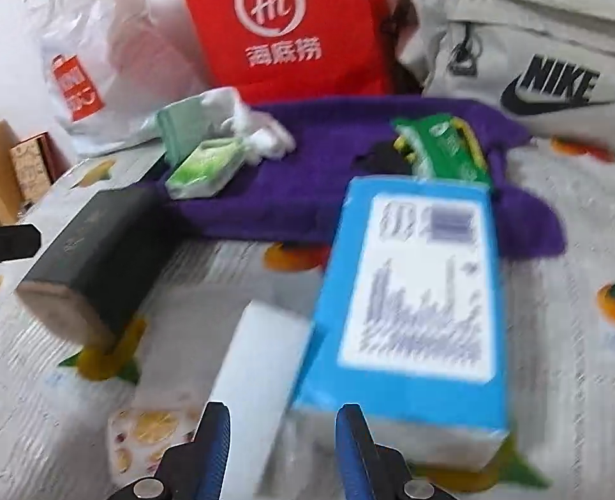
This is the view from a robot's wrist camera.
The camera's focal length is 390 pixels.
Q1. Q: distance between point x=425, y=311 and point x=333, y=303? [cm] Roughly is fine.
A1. 4

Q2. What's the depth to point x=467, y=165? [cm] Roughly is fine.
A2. 27

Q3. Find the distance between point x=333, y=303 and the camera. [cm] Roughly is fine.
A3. 18

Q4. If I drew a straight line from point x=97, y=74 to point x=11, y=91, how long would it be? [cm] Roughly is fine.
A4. 56

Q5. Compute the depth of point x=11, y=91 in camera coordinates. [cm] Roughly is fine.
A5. 71

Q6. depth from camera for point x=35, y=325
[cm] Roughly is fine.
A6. 29

